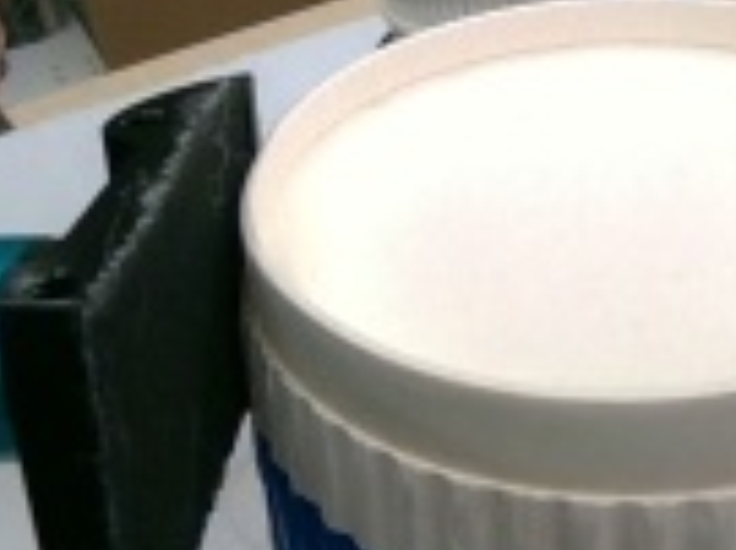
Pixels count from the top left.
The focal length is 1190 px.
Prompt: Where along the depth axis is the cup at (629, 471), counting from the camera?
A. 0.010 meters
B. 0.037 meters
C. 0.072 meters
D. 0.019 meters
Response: C

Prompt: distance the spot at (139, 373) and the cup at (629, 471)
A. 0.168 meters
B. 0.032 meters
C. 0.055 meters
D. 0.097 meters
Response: B

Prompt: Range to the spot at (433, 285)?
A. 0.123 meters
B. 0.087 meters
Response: B

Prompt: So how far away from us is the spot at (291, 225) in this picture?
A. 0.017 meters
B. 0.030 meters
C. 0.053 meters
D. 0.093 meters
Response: D

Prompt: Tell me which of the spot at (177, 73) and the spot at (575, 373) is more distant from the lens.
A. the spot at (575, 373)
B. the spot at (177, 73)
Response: B

